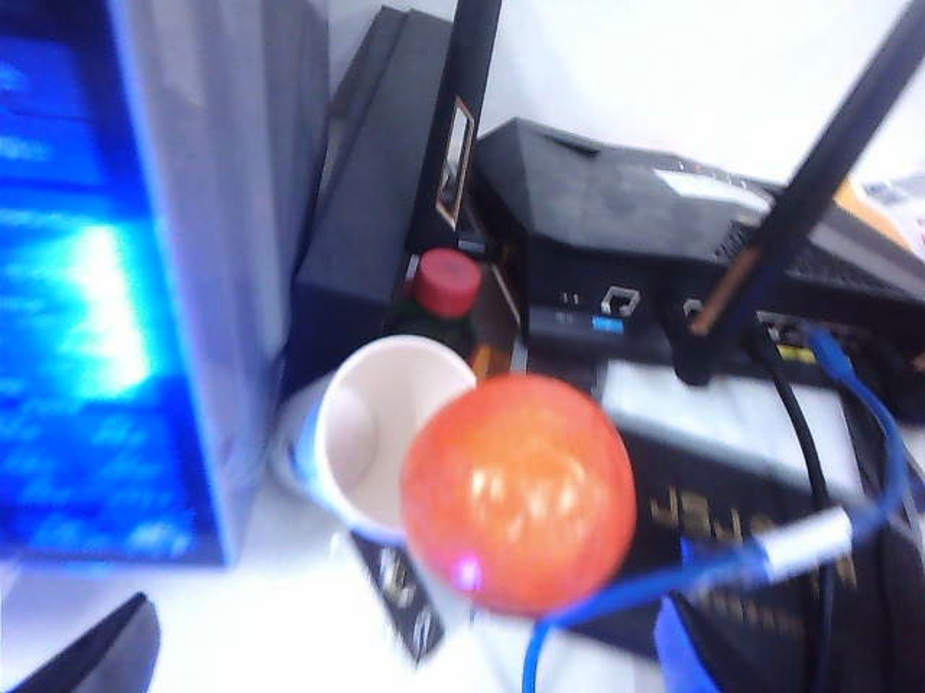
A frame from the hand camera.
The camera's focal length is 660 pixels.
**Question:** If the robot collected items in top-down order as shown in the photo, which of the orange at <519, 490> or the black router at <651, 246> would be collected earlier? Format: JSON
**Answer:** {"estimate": "the black router"}

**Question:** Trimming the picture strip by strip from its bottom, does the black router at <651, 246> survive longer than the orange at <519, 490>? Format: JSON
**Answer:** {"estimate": "yes"}

